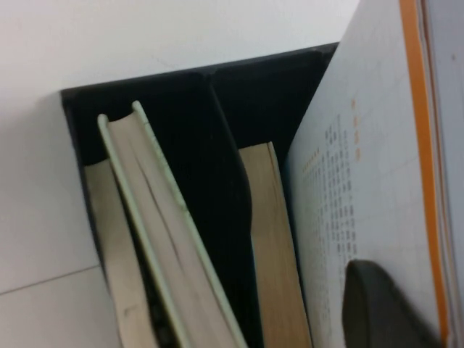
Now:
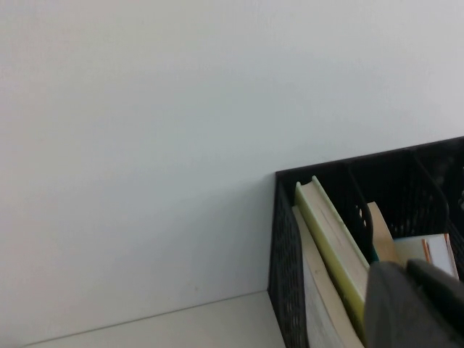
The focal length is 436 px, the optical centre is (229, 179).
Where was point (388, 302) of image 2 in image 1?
on the gripper
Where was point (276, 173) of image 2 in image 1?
[62, 93]
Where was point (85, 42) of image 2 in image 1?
out of view
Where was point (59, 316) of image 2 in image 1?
out of view
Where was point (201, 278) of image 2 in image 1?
out of view
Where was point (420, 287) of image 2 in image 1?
on the gripper
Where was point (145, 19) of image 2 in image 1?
out of view
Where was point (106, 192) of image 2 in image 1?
out of view
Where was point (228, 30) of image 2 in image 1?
out of view
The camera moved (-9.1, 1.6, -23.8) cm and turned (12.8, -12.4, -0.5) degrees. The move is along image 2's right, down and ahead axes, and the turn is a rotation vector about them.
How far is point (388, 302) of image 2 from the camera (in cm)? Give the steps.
In image 1: it moves with the camera, so can't triangulate
Depth ≈ 9.2 cm
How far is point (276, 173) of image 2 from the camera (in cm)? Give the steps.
In image 1: (62, 93)
Lens distortion: small
Corrected for the turn = (62, 93) rotated by (-12.8, 12.4, 0.5) degrees = (166, 193)
Parallax in x = 166 − 276 = -110 px
Pixels from centre = 166 − 229 = -63 px
Depth = (focal length × move right − pixels from centre × move ahead) / parallax = (436 × (-9.1) − (-63) × (-23.8)) / (-110) = (-3967.6 − 1499.4) / (-110) = -5467 / (-110) = 49.7 cm
